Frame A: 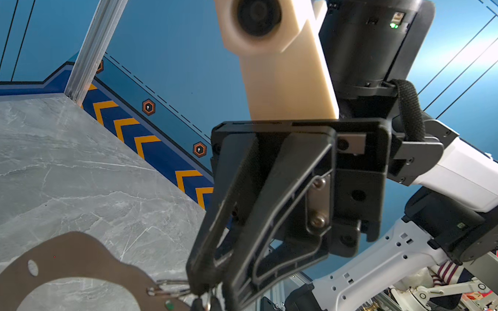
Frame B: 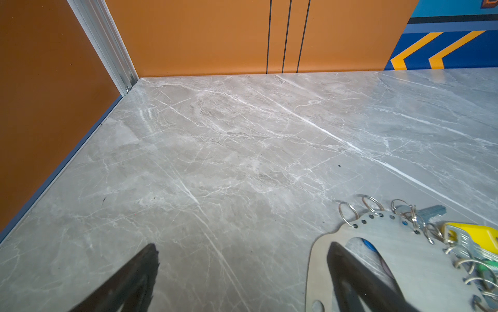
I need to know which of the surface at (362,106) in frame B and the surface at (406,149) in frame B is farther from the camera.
the surface at (362,106) in frame B
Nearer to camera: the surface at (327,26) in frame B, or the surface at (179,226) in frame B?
the surface at (179,226) in frame B
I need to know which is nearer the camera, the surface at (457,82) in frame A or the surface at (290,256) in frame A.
the surface at (290,256) in frame A
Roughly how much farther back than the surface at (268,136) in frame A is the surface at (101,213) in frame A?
~11.3 inches
